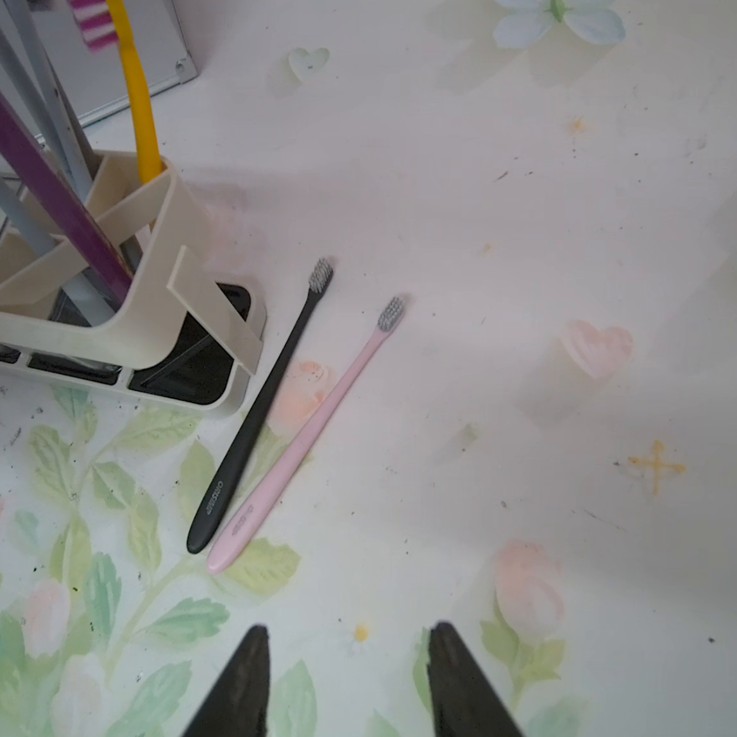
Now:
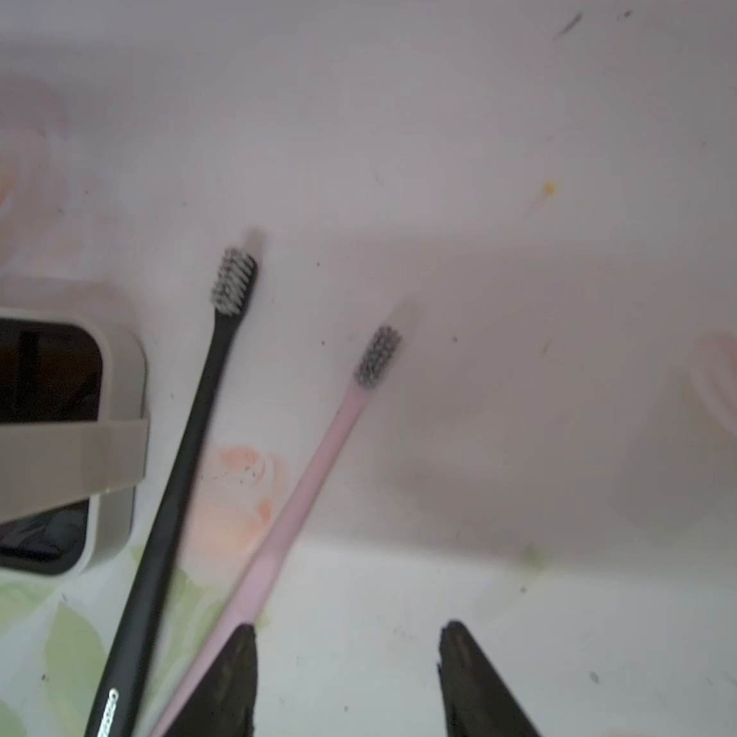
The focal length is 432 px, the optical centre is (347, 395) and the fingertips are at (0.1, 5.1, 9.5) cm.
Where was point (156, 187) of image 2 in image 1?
[287, 233]
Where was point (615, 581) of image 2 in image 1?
[517, 448]
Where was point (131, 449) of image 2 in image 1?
[253, 353]
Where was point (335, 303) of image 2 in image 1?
[372, 291]
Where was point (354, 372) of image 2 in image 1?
[378, 323]
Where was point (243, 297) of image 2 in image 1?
[324, 284]
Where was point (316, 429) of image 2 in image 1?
[354, 353]
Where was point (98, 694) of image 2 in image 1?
[209, 486]
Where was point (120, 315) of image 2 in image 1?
[258, 292]
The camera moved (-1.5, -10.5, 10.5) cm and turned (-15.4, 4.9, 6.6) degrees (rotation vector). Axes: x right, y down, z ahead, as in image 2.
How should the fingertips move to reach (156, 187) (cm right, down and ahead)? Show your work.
Same point in image 1: (287, 233)
Lens distortion: small, but non-square pixels can throw off triangulation
Estimated depth: about 15.7 cm
Right of the camera: about -7.0 cm
Down from the camera: about -7.1 cm
Offset = (right, down, depth) - fingertips = (-7.0, -7.1, 15.7) - (0.1, 5.1, 9.5) = (-7.1, -12.2, 6.2) cm
Is that point where the fingertips would close? no
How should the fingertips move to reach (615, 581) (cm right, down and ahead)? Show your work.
Same point in image 1: (517, 448)
Lens distortion: small
Corrected for the turn = (517, 448) rotated by (15.4, -4.9, -6.6) degrees = (475, 314)
Shift in y = 314 - 581 = -267 px
Pixels from centre = 314 - 395 = -81 px
Depth = (focal length * move down - pixels from centre * move ahead) / shift = (432 * (-10.5) - (-81) * 10.5) / (-267) = (-4536 - (-850.5)) / (-267) = -3685.5 / (-267) = 13.8 cm
Right of the camera: about 8.6 cm
Down from the camera: about 5.5 cm
Offset = (right, down, depth) - fingertips = (8.6, 5.5, 13.8) - (0.1, 5.1, 9.5) = (8.5, 0.4, 4.3) cm
Is that point where the fingertips would close? no
